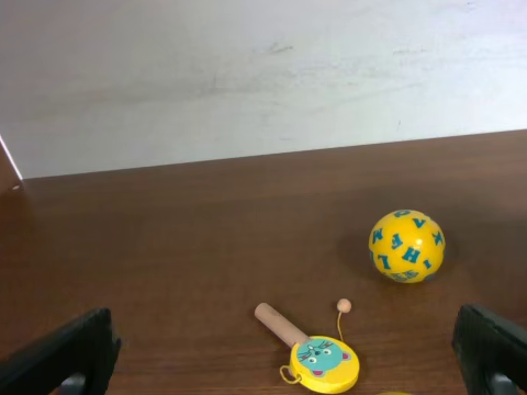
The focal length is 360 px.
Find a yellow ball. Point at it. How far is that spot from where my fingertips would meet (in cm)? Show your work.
Where the fingertips would meet: pixel (285, 324), depth ≈ 9.5 cm
Yellow ball: pixel (405, 243), depth ≈ 29.8 cm
Ahead = object depth − fingertip depth = 29.8 − 9.5 = 20.3 cm
Right of the fingertips ≈ 9.8 cm
Down from the fingertips ≈ 0.4 cm
Total distance = √(ahead² + right² + down²) = √(20.3² + 9.8² + 0.4²) = 22.5 cm
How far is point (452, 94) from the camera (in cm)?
56.3
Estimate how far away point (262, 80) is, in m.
0.56
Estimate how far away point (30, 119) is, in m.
0.59
